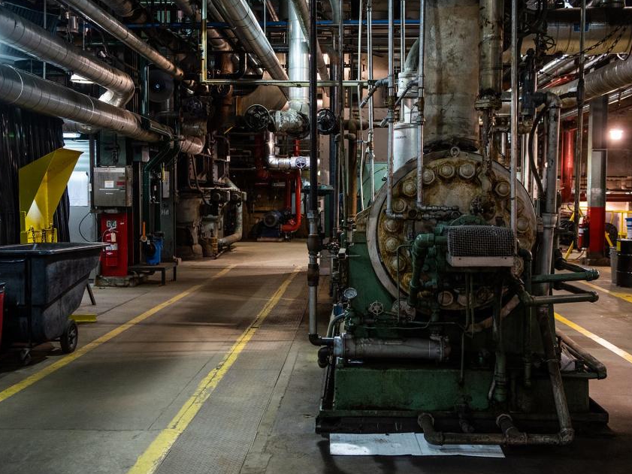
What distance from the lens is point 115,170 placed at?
1068cm

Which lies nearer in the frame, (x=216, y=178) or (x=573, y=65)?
(x=573, y=65)

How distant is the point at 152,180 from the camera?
12836 millimetres

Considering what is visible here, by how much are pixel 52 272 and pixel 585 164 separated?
24353 millimetres

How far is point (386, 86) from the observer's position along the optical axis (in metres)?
4.95

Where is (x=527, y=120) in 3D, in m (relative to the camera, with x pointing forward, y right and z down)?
(4.40, 1.66, -0.91)

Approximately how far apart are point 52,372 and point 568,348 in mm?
4823

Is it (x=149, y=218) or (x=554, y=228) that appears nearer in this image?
(x=554, y=228)

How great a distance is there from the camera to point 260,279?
1193 cm

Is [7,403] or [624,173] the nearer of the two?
[7,403]

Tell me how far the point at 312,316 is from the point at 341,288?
331mm

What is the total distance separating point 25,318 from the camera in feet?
19.0

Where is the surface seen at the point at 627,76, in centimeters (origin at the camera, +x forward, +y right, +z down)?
(1005, 557, -287)

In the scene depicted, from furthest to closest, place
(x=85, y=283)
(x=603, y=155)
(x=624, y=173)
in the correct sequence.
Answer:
(x=624, y=173), (x=603, y=155), (x=85, y=283)

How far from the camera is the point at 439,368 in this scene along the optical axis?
4.07 m

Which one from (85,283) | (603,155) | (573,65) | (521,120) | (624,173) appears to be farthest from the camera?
(624,173)

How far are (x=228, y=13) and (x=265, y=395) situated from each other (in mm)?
4788

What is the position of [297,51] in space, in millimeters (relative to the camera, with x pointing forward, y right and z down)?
(10570, -353, -3488)

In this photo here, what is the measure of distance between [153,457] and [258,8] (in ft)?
37.1

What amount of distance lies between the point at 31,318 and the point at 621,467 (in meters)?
5.37

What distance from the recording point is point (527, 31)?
4672 millimetres

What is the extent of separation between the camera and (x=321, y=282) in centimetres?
1095

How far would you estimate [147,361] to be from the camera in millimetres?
5946
